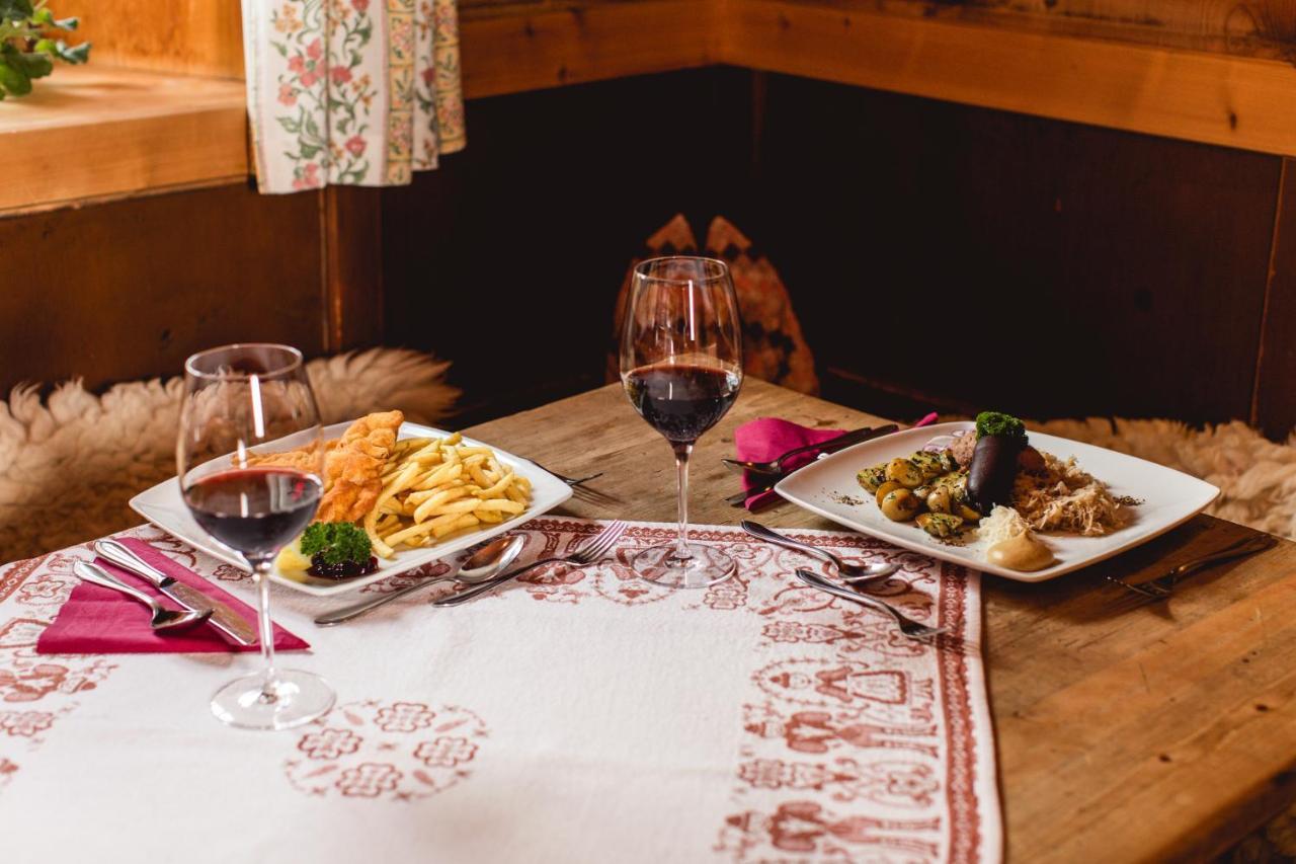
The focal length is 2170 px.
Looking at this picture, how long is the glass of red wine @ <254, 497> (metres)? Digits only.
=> 0.210
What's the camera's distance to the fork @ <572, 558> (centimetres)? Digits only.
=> 140.2
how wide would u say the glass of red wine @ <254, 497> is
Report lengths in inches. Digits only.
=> 2.9
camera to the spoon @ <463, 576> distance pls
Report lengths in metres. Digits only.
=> 1.371
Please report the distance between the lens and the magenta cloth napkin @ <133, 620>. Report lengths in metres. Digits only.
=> 1.305
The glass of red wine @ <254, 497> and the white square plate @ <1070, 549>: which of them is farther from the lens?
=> white square plate
